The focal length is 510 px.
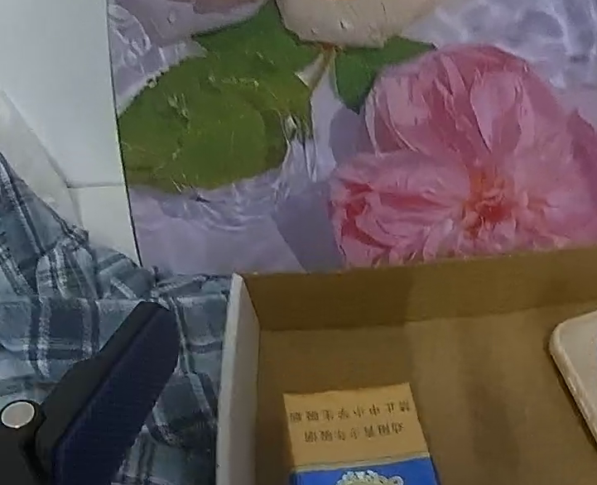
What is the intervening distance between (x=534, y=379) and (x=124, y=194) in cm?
29.4

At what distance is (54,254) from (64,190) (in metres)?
0.10

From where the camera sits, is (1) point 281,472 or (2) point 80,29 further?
(2) point 80,29

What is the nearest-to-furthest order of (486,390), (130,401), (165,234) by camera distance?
1. (130,401)
2. (486,390)
3. (165,234)

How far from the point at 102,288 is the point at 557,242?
0.25 m

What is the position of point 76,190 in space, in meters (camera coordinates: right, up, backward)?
(-0.172, 0.033, -0.365)

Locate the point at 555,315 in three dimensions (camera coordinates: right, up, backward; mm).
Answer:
(126, -41, -230)

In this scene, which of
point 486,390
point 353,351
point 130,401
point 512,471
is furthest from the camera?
point 353,351

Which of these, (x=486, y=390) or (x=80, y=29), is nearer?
(x=486, y=390)

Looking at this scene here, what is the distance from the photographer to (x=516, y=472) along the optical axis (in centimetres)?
18.1

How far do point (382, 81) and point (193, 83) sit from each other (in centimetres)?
9.2

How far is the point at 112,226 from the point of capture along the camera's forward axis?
335 mm

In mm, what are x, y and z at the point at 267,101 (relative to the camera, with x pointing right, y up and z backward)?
(-16, 67, -238)

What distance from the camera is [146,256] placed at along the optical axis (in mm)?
280

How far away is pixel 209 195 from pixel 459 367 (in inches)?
5.89

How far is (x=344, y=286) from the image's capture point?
22.0cm

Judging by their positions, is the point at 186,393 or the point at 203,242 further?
the point at 203,242

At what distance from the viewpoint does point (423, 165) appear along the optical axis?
0.25 meters

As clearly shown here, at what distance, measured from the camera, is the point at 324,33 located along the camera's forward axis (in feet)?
0.73

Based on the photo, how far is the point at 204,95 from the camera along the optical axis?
23.9cm

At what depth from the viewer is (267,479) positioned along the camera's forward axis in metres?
0.19

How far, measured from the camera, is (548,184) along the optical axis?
24.9 centimetres

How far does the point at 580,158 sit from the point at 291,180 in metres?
0.16
